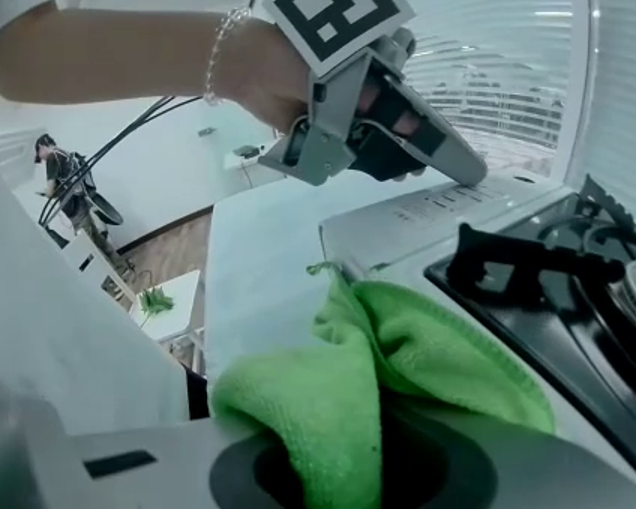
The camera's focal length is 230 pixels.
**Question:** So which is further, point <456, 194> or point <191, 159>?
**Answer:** Point <191, 159>.

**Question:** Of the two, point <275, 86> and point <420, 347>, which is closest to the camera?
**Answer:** The nearer one is point <420, 347>.

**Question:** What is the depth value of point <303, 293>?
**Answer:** About 0.228 metres from the camera.

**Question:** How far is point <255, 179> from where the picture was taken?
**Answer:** I'd estimate 1.392 metres.

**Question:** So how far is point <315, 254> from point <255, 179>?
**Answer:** 1.263 metres or so.

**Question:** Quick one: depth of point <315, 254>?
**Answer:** Estimated at 0.282 metres.

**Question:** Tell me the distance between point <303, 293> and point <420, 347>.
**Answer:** I get 0.160 metres.

